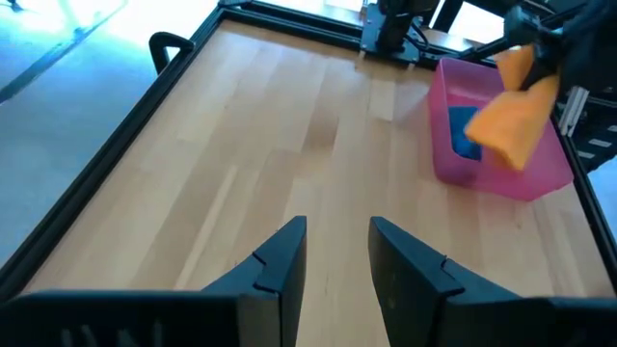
<question>Sideways, where's the orange towel at column 514, row 122 compared to the fingertips (cm)?</question>
<answer>Right by 26.4 cm.</answer>
<question>what's the forward distance to the orange towel at column 514, row 122 from the fingertips along the approach axis
(in cm)</question>
<answer>32.4 cm.</answer>
